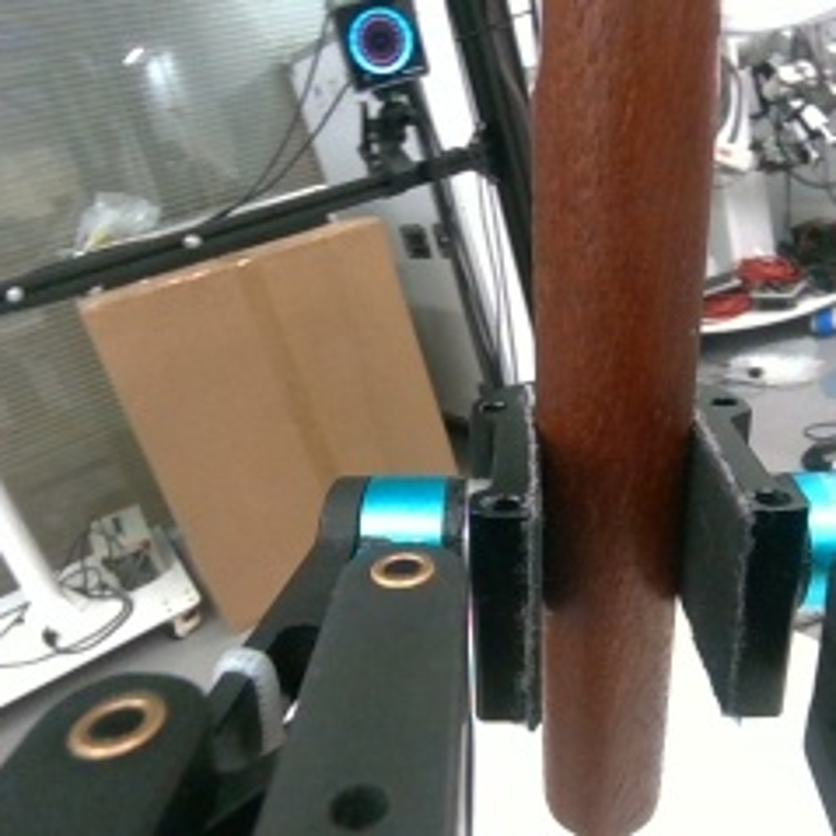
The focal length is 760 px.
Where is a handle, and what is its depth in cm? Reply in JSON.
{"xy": [620, 421], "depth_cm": 9.1}
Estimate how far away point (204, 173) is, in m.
2.414
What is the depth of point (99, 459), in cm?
229.0
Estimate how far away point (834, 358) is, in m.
2.596
